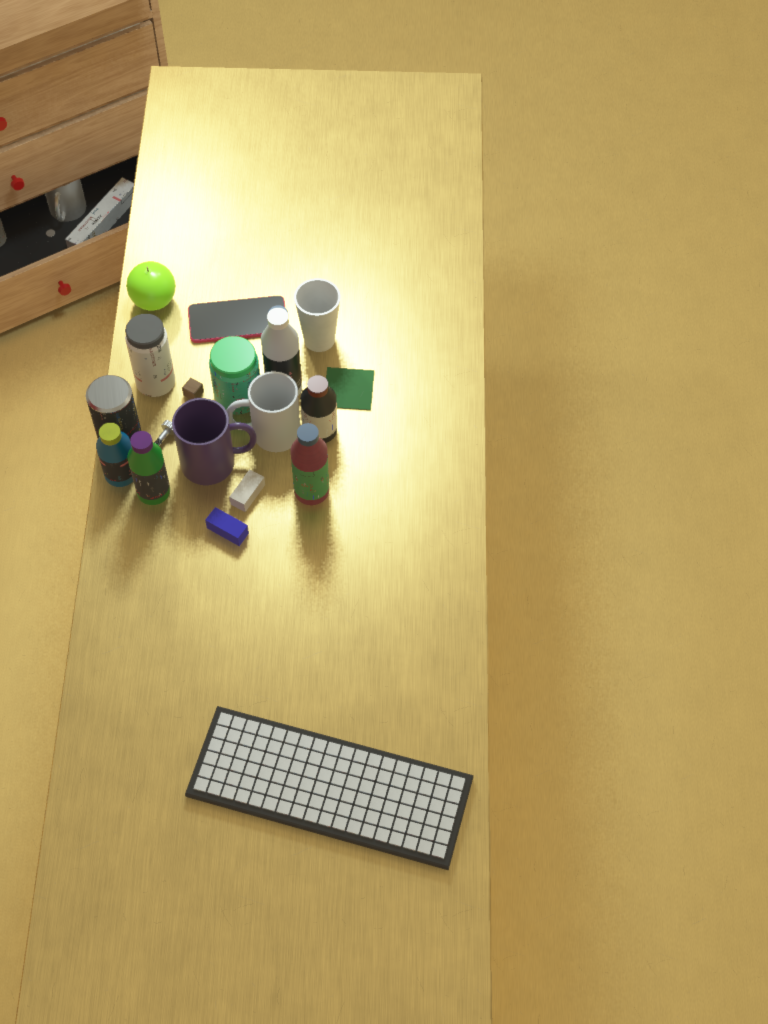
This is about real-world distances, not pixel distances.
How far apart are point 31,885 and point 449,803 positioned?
0.95 m

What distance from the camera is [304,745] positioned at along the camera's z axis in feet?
6.62

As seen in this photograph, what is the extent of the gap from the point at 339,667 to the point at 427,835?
0.890 feet

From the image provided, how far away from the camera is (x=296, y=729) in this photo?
6.665 feet

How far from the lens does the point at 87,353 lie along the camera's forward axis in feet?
10.30

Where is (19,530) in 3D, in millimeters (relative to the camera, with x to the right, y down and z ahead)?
(-704, 36, 2929)

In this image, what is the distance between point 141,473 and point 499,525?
3.220ft

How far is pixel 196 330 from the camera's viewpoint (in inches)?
93.31

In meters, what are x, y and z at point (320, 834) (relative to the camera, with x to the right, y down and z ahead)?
(-0.083, 0.419, 1.971)

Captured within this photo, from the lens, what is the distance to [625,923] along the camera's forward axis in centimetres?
255.6

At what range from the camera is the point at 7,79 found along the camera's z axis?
9.332ft

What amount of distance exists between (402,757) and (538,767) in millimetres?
737

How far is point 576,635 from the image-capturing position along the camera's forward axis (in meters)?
2.82

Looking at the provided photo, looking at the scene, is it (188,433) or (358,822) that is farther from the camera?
(188,433)

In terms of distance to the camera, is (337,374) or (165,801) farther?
(337,374)

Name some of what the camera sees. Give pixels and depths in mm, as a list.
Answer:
- tile [351, 387]: 2324 mm
- cube [192, 389]: 2296 mm

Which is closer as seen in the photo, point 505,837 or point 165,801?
point 165,801

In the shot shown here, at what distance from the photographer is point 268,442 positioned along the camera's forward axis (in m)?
2.25
